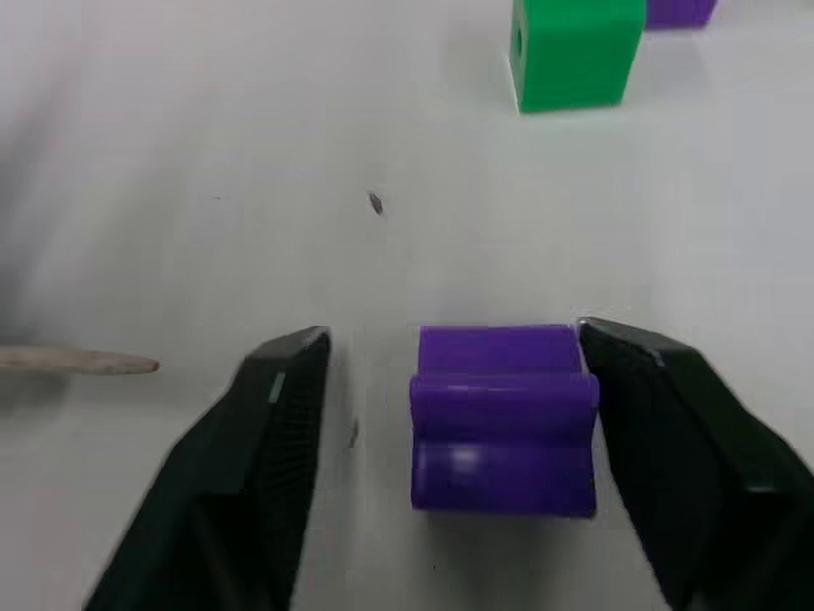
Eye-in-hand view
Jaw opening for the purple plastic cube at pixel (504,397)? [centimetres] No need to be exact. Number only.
3
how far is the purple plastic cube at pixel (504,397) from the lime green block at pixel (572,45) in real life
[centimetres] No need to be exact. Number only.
10
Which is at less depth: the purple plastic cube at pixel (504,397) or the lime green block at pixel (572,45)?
purple plastic cube
